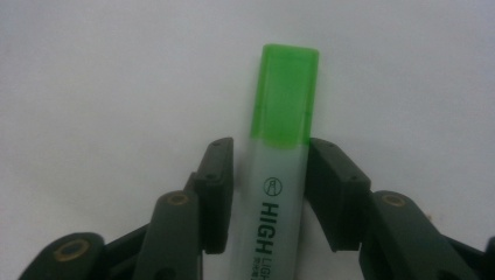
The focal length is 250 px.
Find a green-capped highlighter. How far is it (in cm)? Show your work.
Pixel: (272, 188)
Endpoints: (247, 161), (304, 168)
Apparent size = sqrt((304 - 247)^2 + (168 - 161)^2) = 57 px
Actual size: about 1.9 cm
Depth = focal length * actual size / apparent size = 250 * 1.9 / 57 = 8.3 cm
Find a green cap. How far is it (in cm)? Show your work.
Pixel: (283, 116)
Endpoints: (257, 93), (312, 100)
Apparent size = sqrt((312 - 257)^2 + (100 - 93)^2) = 55 px
Actual size: about 2.3 cm
Depth = focal length * actual size / apparent size = 250 * 2.3 / 55 = 10.5 cm
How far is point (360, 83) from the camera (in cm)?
11.1
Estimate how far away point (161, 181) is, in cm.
11.3
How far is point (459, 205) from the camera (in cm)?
10.4
